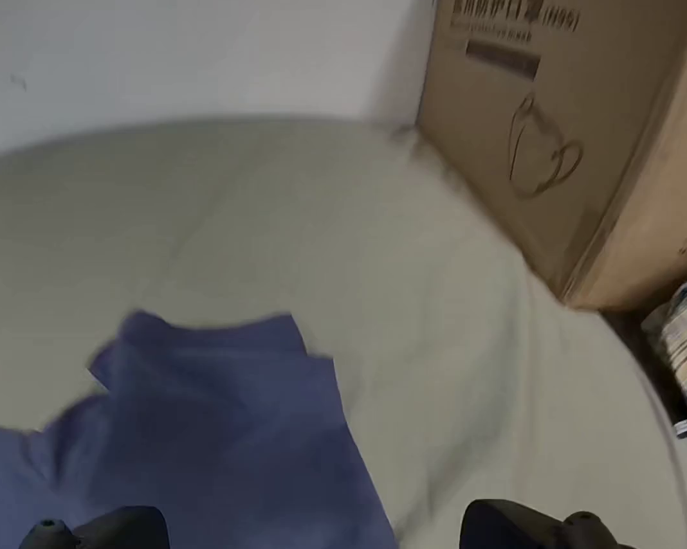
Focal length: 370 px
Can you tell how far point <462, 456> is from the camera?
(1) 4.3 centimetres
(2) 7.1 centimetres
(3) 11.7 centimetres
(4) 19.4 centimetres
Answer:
4
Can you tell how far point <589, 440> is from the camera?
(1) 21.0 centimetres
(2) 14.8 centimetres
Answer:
1
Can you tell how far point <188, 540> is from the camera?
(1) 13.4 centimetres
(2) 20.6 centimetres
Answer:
1
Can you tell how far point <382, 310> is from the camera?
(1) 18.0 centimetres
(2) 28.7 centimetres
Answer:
2
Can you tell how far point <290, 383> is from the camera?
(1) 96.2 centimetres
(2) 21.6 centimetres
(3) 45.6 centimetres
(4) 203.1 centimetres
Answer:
2
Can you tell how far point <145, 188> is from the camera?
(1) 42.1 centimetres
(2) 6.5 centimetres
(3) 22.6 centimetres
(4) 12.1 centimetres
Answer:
1
